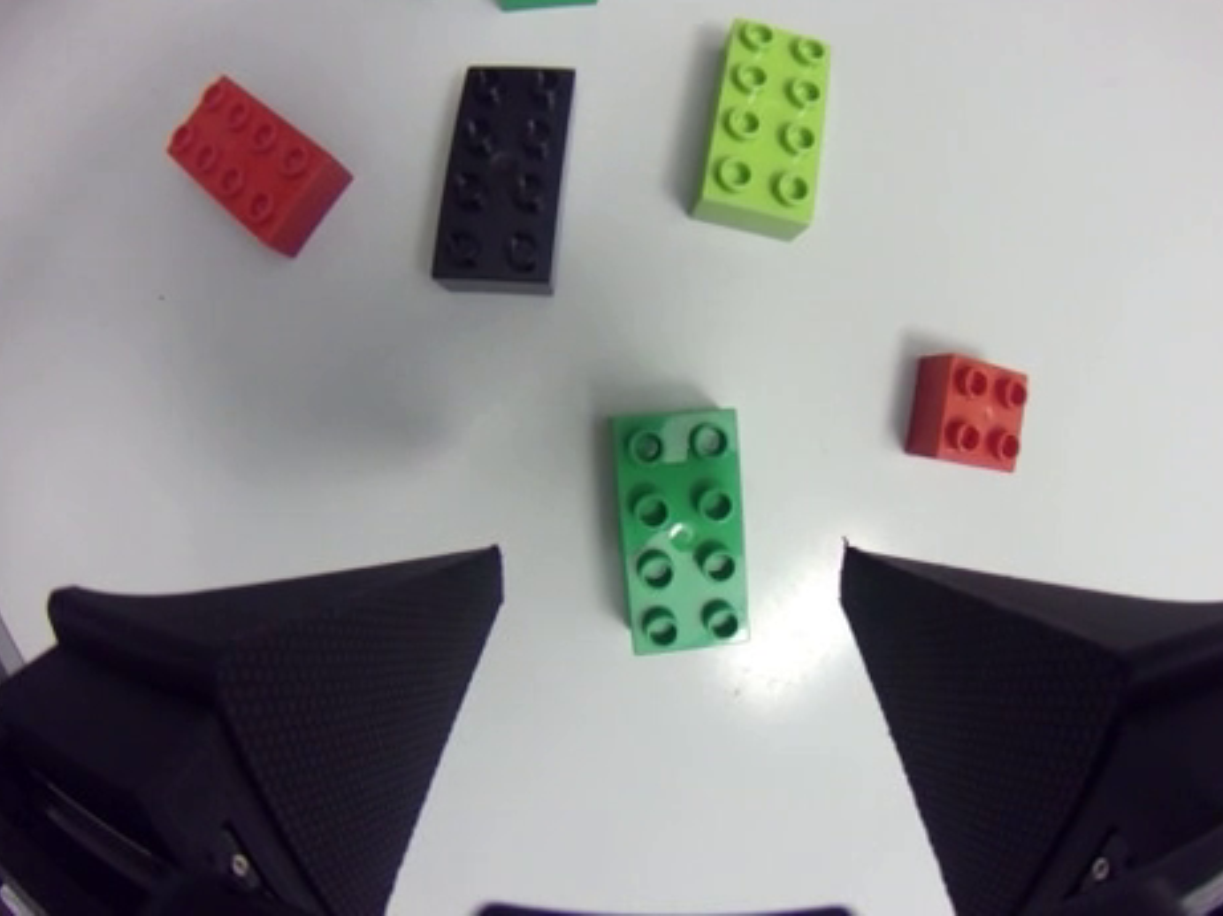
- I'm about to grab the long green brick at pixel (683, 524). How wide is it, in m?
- 0.031 m, roughly.
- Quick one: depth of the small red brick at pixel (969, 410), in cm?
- Its depth is about 16.4 cm.
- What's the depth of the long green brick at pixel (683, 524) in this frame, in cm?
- It's 15.1 cm away.
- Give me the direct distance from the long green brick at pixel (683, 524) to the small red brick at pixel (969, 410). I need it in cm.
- Roughly 9.0 cm.
